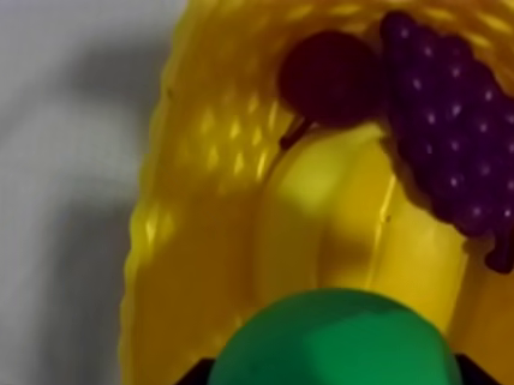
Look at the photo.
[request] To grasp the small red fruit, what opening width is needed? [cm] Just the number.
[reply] 5.0
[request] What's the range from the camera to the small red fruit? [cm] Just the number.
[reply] 21.4
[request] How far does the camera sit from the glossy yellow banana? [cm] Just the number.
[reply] 23.4
